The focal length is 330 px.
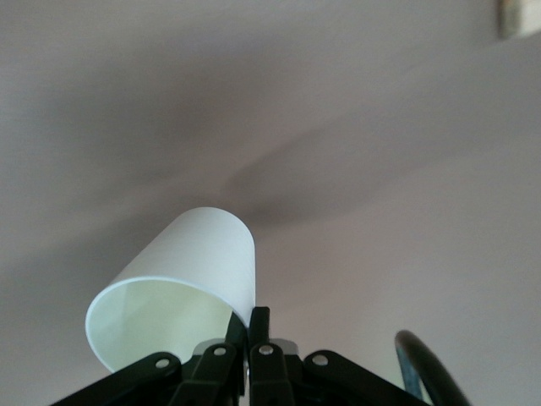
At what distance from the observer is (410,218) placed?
0.27 m

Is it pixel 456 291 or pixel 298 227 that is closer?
pixel 298 227

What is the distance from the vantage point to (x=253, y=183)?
0.796 feet

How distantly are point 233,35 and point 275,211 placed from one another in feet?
0.41

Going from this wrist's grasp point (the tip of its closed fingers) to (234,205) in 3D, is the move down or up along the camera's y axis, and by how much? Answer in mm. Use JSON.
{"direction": "up", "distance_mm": 59}

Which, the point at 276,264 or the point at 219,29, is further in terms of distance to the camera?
the point at 276,264

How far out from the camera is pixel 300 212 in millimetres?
258

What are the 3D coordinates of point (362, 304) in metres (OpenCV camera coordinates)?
(0.087, 0.096, 0.315)

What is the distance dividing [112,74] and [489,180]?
28.3 centimetres

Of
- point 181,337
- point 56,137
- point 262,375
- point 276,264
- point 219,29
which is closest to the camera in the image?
point 262,375

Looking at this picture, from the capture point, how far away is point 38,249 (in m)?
0.26

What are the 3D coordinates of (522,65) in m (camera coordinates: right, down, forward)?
(0.166, -0.092, 0.214)

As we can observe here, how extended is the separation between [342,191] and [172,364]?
0.18 meters

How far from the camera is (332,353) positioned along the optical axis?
0.11 meters

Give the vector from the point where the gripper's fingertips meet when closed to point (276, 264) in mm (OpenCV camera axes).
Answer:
(15, -8, 119)

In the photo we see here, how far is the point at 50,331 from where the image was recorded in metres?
0.30

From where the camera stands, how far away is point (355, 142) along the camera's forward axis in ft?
0.76

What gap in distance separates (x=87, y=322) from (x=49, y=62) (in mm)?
158

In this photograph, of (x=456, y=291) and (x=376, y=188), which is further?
(x=456, y=291)

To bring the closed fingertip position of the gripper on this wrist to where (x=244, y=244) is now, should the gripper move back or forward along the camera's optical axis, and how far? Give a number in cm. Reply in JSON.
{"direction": "forward", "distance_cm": 2.6}

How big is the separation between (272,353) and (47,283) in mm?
249

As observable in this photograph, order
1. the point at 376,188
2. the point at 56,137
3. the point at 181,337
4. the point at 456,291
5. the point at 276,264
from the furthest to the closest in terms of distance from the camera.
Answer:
the point at 456,291
the point at 276,264
the point at 376,188
the point at 56,137
the point at 181,337

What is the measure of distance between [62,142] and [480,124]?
29.1 cm

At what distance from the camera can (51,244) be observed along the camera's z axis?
0.26m

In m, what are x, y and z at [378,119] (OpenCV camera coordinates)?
(0.073, -0.059, 0.225)

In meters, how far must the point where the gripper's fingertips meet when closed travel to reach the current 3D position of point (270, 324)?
0.17

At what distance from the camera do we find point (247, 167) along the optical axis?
0.773ft
